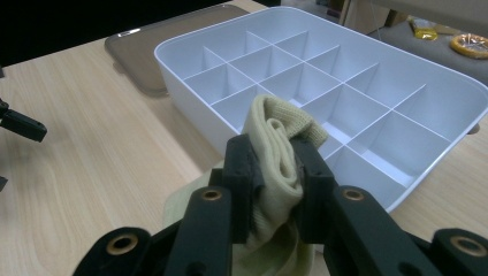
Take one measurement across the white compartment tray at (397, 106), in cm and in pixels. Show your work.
Physical span ≈ 33.0 cm
Edges: (163, 42), (444, 154)
Span in pixels = √((444 - 163)² + (154 - 42)²) = 302 px
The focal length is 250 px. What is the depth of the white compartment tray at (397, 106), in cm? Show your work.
Depth = focal length × physical span / span in pixels = 250 × 33.0 / 302 = 27.3 cm
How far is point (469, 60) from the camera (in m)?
1.60
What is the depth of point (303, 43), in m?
0.40
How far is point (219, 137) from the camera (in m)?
0.25
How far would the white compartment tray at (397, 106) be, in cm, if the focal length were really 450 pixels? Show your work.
Depth = focal length × physical span / span in pixels = 450 × 33.0 / 302 = 49.2 cm
